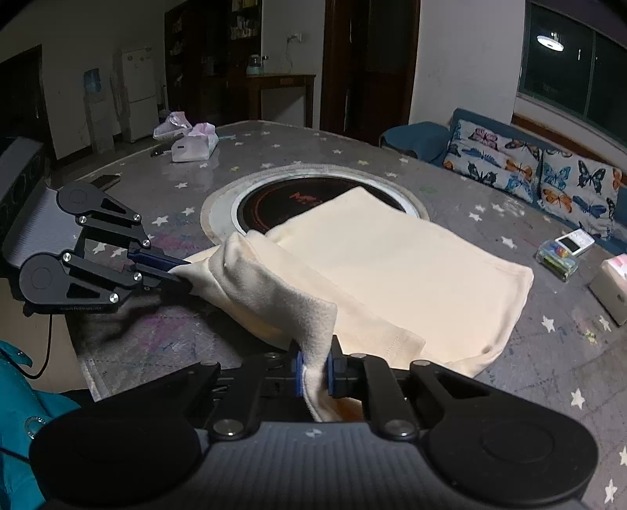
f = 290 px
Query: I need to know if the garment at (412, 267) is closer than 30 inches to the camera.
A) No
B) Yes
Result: B
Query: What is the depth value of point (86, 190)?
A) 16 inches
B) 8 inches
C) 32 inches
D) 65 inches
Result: B
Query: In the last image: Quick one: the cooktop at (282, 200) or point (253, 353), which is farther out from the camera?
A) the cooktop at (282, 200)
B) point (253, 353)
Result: A
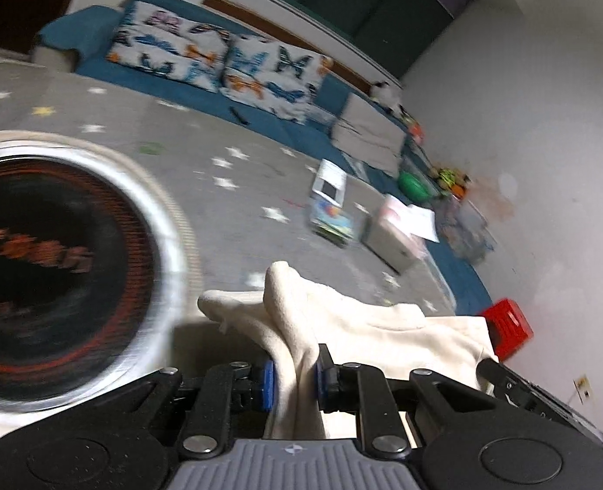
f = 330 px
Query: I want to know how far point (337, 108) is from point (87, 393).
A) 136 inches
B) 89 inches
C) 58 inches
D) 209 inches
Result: B
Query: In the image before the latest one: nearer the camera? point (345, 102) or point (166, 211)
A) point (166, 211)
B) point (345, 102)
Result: A
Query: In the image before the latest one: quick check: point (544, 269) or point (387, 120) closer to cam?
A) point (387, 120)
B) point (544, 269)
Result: B
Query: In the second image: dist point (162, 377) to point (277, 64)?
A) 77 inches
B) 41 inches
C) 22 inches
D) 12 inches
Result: A
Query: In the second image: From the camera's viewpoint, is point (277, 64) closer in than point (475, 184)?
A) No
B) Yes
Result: B
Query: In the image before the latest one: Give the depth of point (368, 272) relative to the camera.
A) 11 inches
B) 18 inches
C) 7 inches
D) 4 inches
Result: A
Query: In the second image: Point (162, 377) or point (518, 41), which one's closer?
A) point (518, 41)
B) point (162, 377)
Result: B
